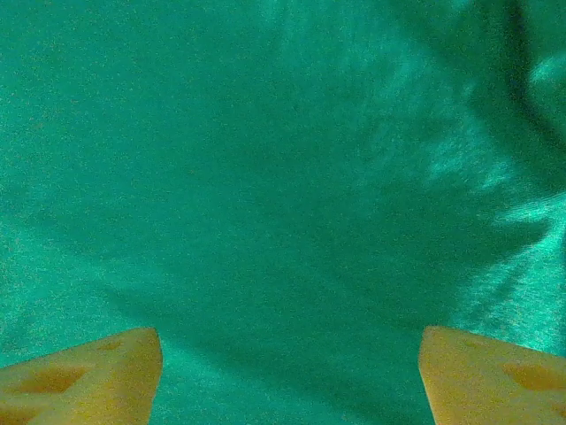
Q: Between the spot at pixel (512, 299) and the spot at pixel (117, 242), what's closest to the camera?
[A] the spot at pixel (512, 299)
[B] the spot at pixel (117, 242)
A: A
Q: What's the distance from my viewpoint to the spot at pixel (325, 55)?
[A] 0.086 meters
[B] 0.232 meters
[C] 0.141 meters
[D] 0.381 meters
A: C
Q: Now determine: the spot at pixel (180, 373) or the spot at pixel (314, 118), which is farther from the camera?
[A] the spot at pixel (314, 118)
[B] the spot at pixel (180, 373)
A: B
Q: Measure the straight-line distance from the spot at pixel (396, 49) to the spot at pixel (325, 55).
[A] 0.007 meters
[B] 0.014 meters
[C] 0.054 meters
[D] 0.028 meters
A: D
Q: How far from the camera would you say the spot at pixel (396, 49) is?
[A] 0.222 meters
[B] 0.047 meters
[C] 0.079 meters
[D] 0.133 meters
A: D
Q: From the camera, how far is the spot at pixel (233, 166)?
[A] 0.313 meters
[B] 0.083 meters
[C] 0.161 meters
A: C
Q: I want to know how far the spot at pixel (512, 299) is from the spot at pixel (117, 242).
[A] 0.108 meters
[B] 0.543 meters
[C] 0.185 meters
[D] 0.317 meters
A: C
